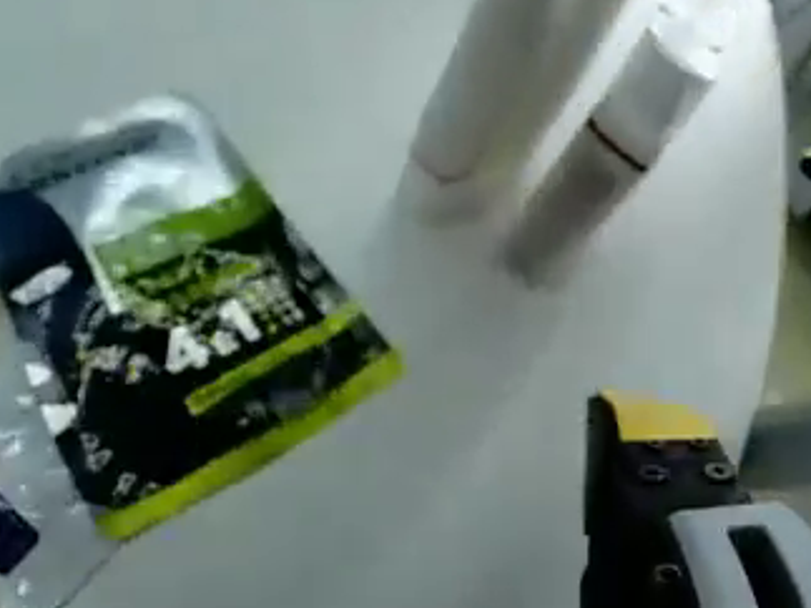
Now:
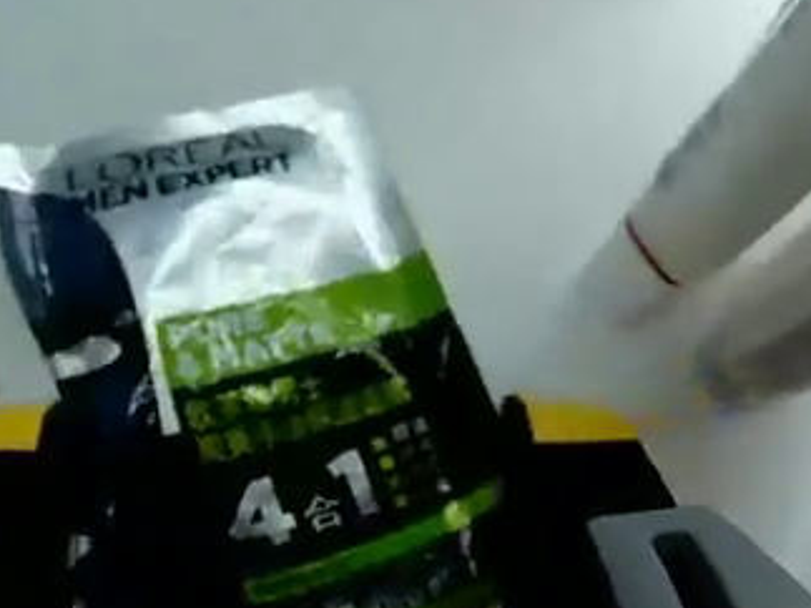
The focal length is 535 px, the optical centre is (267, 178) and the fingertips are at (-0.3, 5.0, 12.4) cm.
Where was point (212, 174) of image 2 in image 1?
[109, 156]
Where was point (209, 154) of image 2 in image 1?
[105, 144]
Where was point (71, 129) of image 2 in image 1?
[8, 138]
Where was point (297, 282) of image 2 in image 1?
[176, 210]
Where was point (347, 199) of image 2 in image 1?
[200, 158]
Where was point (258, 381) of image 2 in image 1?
[164, 269]
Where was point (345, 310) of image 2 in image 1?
[210, 221]
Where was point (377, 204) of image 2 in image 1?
[220, 158]
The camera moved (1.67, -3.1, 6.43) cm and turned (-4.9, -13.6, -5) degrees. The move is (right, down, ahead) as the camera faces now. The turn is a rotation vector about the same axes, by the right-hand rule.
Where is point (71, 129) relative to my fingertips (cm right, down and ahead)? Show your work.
Match in image 1: (8, 138)
Lens distortion: too large to triangulate
Depth ≈ 16.8 cm
Right of the camera ≈ -6.5 cm
Down from the camera ≈ -1.6 cm
Offset = (right, down, depth) - fingertips = (-6.5, -1.6, 16.8) - (-0.3, 5.0, 12.4) = (-6.2, -6.6, 4.4) cm
Between the fingers? no
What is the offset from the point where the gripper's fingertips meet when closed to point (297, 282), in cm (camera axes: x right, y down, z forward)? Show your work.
Match in image 1: (176, 210)
Lens distortion: small
Corrected for the turn = (176, 210) rotated by (4.9, 13.6, 5) degrees = (303, 162)
Disparity in y = 162 - 282 = -120 px
Pixels from centre = 162 - 178 = -16 px
Depth = (focal length × move down - pixels from centre × move ahead) / disparity = (535 × (-3.1) - (-16) × 6.43) / (-120) = (-1658.5 - (-102.88)) / (-120) = -1555.62 / (-120) = 13.0 cm
Right of the camera = (x - centre x) × depth / focal length = (297 - 267) × 13.0 / 535 = 0.7 cm
Down from the camera = (y - centre y) × depth / focal length = (282 - 178) × 13.0 / 535 = 2.5 cm
Offset = (right, down, depth) - fingertips = (0.7, 2.5, 13.0) - (-0.3, 5.0, 12.4) = (1.0, -2.5, 0.6) cm
Between the fingers? no
